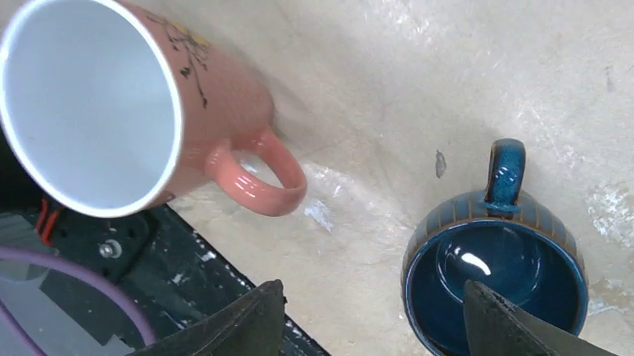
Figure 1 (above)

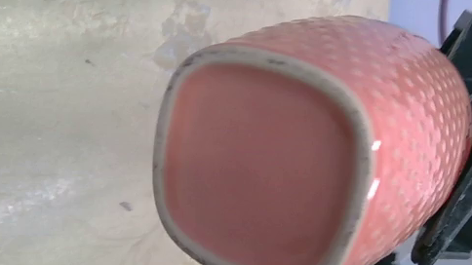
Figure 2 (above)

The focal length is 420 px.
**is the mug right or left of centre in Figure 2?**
right

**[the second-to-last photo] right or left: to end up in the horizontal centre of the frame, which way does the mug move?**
right

